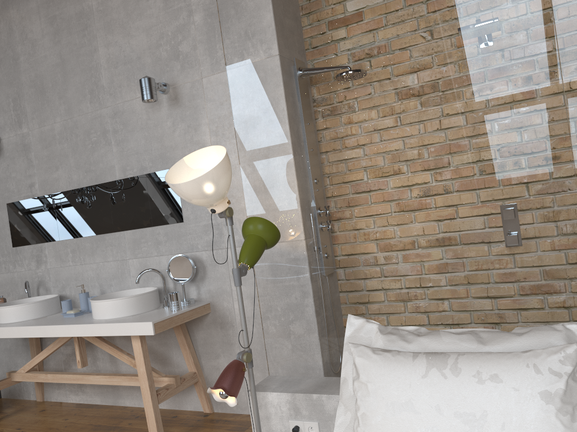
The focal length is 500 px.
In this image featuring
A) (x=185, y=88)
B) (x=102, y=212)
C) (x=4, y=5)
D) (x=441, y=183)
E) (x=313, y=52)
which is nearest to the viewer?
(x=441, y=183)

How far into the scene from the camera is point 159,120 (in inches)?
136

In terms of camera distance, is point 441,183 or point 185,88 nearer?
point 441,183

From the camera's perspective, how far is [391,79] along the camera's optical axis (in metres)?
2.09

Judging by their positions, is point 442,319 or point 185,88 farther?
point 185,88

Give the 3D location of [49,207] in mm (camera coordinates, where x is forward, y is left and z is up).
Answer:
(4003, 1916, 65)

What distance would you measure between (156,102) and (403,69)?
197 centimetres

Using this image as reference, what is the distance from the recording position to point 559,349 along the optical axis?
148 cm

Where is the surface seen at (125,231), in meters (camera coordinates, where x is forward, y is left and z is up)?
(3.66, 1.19, -0.11)

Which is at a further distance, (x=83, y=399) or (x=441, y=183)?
(x=83, y=399)

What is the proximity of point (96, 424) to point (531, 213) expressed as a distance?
3122mm

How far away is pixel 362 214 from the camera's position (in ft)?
7.18

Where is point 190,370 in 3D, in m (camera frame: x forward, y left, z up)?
(3.41, 0.67, -1.05)

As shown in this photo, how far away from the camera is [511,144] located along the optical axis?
1.91m

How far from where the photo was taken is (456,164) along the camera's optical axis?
6.56 ft

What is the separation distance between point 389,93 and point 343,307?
0.96 m

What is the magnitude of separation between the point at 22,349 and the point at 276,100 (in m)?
3.40

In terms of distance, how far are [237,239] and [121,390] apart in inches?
62.7

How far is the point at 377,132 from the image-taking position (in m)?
2.13

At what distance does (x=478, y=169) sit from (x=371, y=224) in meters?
0.49

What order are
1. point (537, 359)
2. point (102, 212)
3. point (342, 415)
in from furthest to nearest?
point (102, 212) → point (342, 415) → point (537, 359)

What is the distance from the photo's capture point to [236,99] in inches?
95.9

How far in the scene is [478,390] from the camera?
147 centimetres
